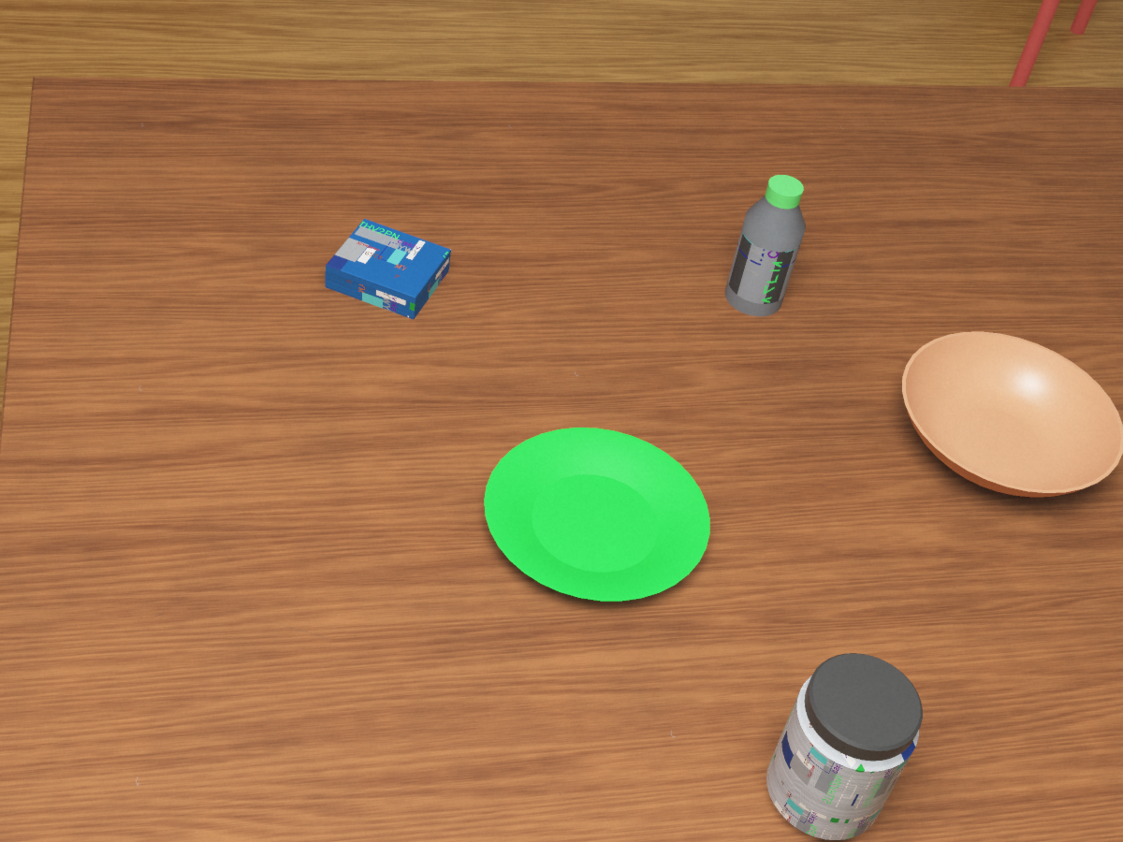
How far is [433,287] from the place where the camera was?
4.309 ft

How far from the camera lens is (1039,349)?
1306 millimetres

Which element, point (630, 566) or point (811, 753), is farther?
point (630, 566)

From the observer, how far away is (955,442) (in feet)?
4.162

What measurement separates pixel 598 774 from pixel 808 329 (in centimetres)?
50.4

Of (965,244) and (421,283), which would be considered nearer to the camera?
(421,283)

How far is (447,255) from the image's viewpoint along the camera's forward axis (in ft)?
4.330

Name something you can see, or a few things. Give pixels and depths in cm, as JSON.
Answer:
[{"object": "bowl", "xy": [1012, 414], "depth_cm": 130.1}, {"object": "plate", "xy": [597, 514], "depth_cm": 116.1}]

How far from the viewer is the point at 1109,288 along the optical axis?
1.451 m

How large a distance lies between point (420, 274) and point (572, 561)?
1.020ft

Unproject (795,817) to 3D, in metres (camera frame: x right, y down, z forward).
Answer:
(0.151, 0.256, 0.985)

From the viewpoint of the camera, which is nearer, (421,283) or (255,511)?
(255,511)

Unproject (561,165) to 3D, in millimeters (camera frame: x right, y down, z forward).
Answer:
(0, -247, 1473)

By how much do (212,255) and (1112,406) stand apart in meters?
0.769

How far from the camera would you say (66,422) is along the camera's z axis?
1160 millimetres

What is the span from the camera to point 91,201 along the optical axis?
1343mm

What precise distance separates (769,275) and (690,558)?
311mm

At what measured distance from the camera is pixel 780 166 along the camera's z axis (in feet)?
4.988
